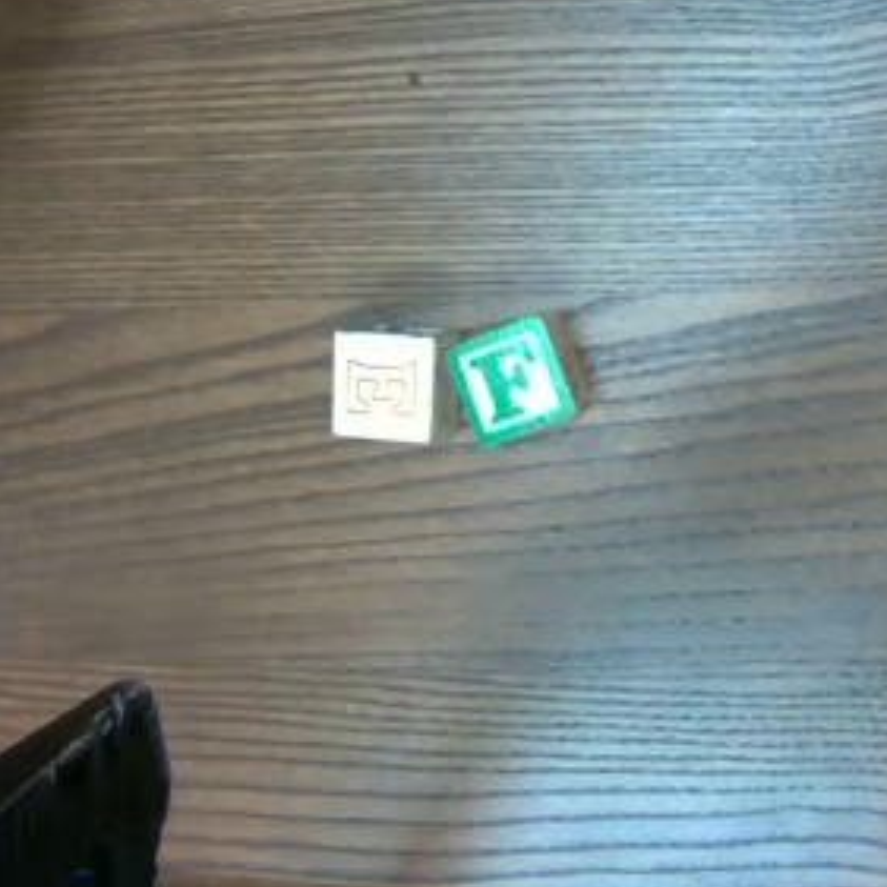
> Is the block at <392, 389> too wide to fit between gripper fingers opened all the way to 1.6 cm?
Yes
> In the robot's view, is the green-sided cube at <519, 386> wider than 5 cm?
No
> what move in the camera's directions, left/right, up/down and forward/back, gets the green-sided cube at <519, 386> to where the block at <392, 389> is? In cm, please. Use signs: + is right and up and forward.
-4, 0, 1
